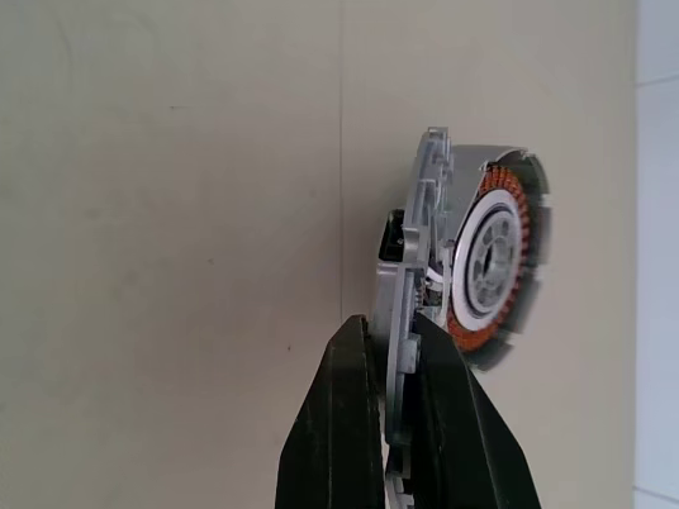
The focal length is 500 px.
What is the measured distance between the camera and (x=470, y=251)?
0.546 feet

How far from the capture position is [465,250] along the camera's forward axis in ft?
0.54

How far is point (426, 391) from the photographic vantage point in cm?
7.4

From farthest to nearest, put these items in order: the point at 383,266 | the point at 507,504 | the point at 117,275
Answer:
the point at 117,275 → the point at 383,266 → the point at 507,504

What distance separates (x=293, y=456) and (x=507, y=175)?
0.14m

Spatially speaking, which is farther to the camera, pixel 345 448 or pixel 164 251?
pixel 164 251

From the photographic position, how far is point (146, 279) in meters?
0.14

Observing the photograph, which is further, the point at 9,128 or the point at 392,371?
the point at 9,128

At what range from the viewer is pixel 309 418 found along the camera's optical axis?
0.230 feet

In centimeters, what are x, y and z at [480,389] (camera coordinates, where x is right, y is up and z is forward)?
(2.1, -2.0, 7.5)

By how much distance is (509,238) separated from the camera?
18.3 centimetres

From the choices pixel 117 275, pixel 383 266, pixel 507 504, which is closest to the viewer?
pixel 507 504

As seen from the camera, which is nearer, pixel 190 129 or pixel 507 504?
pixel 507 504

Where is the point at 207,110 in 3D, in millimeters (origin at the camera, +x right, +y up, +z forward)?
(-40, 44, 150)

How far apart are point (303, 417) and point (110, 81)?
0.11 m

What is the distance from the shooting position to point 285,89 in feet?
0.55

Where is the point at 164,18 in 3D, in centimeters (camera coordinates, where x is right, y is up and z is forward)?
(-5.0, 6.7, 13.9)

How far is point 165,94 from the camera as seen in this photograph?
0.14m

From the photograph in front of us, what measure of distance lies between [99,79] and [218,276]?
64mm

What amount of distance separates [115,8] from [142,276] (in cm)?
7.3

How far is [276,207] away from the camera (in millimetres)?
169

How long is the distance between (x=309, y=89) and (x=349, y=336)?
0.384 feet

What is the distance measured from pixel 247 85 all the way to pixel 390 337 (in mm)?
109
